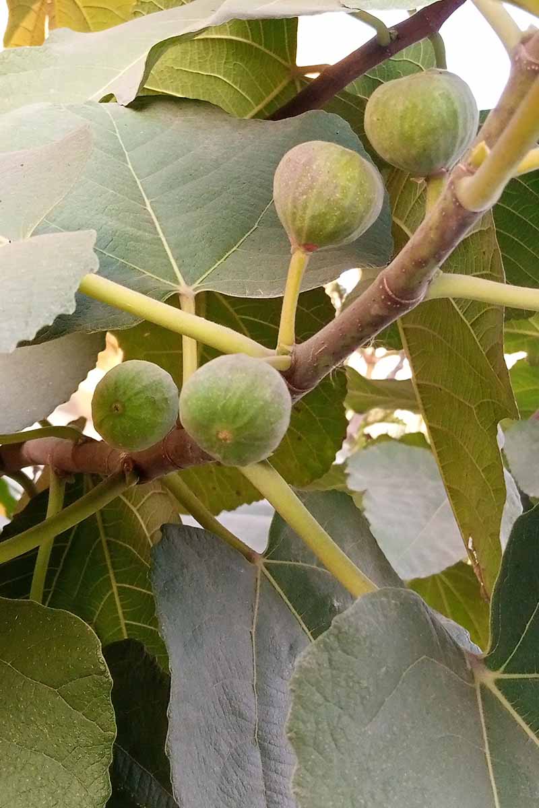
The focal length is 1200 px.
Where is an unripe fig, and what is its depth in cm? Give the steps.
Pixel: (236, 409)
Edge pixels: (191, 376), (279, 442)
Size in the image = √((279 − 191)² + (442 − 376)²) = 110 px
Physical size ≈ 3.2 cm
Distance from the camera = focal length × physical size ÷ size in the image = 1200 × 3.2 ÷ 110 = 34.9 cm
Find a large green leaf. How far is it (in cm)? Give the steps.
Pixel: (461, 382)
Edge pixels: (416, 185), (490, 589)
Size in the image = √((490 − 416)² + (589 − 185)²) = 411 px
Physical size ≈ 16.9 cm
Distance from the camera = focal length × physical size ÷ size in the image = 1200 × 16.9 ÷ 411 = 49.3 cm
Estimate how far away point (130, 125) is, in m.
0.444
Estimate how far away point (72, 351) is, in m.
0.449
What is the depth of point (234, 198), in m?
0.440
